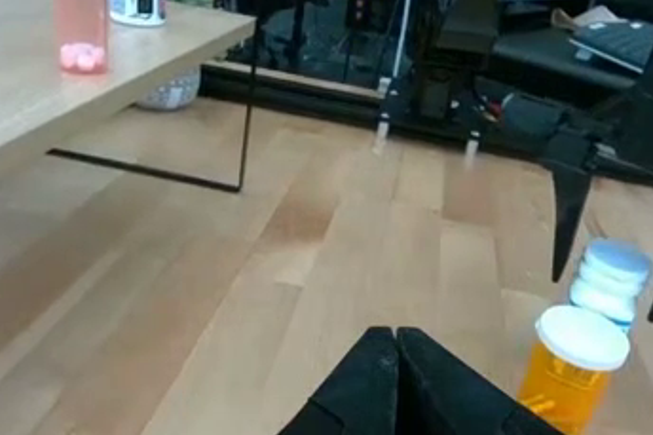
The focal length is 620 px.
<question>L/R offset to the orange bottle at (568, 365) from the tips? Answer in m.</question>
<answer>right by 0.105</answer>
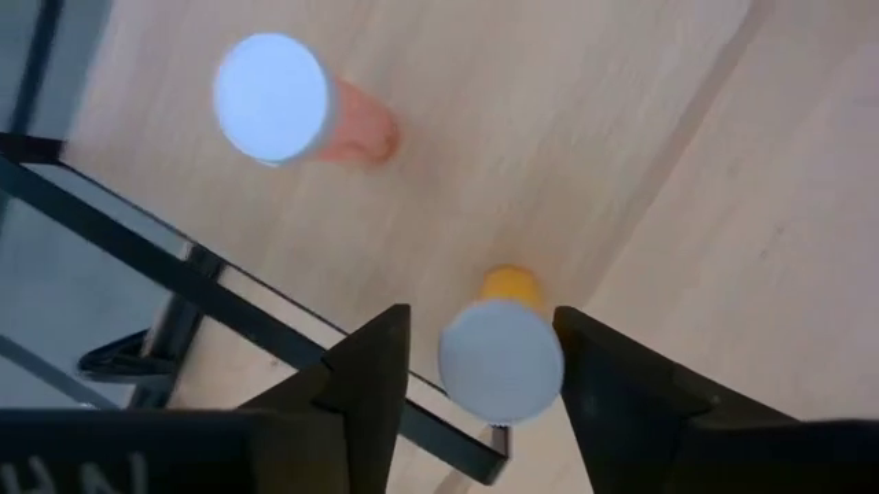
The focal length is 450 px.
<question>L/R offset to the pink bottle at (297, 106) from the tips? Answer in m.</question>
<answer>left by 0.040</answer>
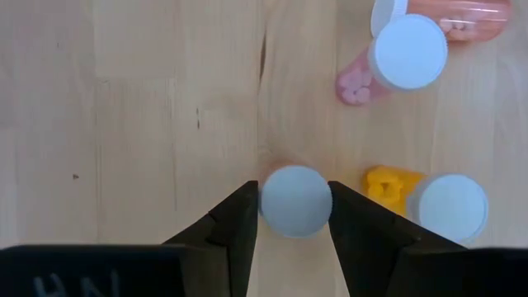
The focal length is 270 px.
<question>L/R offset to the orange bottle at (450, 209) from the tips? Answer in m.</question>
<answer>right by 0.060</answer>
